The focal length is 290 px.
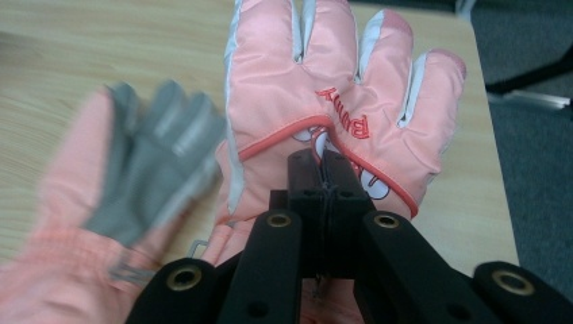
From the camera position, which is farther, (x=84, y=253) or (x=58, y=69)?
(x=58, y=69)

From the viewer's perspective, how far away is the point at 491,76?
1213 mm

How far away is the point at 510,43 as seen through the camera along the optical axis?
1339 millimetres

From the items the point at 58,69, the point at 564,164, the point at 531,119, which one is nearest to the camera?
the point at 58,69

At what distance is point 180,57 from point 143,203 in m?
0.202

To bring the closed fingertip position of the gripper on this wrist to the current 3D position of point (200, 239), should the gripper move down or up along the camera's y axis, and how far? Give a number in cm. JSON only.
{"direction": "down", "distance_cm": 4.9}

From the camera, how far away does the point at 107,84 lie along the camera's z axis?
306 millimetres

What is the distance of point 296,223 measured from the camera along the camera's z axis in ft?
0.228

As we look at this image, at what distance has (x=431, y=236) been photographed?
0.685 ft

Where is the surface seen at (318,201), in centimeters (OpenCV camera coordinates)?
(0.9, 1.1, 7.9)

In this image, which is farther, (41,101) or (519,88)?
(519,88)

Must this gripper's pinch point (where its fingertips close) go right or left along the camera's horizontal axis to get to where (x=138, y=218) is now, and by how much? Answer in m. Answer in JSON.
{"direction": "left", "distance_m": 0.102}

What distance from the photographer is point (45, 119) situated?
0.278 meters

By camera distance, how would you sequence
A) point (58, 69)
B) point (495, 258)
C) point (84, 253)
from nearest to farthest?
point (84, 253), point (495, 258), point (58, 69)

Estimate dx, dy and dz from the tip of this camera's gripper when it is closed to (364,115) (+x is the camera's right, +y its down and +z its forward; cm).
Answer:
(2.5, -2.7, 1.6)

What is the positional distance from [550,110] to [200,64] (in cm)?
135.5

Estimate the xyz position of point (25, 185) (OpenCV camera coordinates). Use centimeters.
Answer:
(-21.2, 2.0, 23.7)

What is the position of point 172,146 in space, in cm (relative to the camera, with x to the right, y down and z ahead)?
(-8.6, -1.2, 22.3)

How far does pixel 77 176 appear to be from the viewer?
18.7cm

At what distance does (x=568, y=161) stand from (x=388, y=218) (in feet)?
4.247

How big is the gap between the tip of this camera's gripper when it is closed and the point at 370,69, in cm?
6.1

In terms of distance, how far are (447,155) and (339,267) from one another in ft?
0.690

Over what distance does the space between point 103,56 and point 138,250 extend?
0.863ft

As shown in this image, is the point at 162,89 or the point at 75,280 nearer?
the point at 75,280

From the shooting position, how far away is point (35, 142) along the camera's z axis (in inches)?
10.32

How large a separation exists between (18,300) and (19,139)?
18.2cm

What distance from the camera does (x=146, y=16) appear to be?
381 mm
